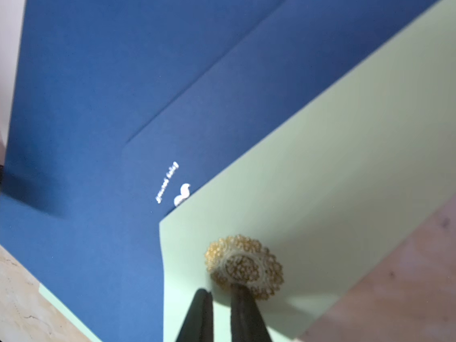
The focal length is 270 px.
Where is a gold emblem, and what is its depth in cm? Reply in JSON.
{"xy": [244, 267], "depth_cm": 9.0}
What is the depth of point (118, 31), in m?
0.082
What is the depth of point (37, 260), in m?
0.151
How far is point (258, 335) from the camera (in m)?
0.072
